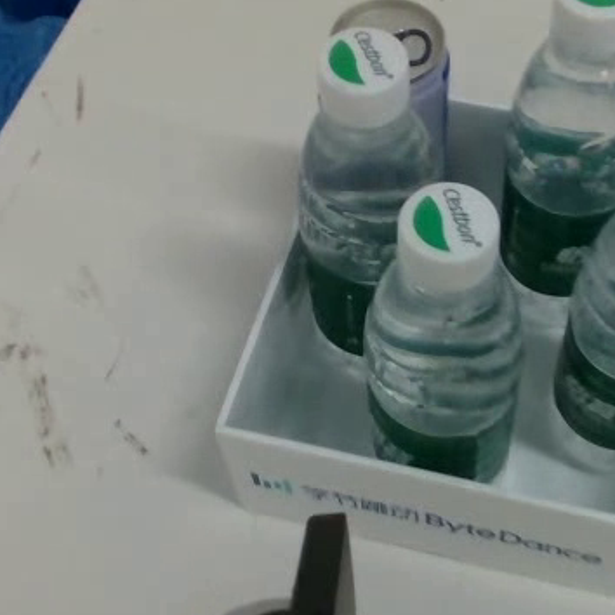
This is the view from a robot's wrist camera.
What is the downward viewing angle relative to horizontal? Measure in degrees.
55 deg.
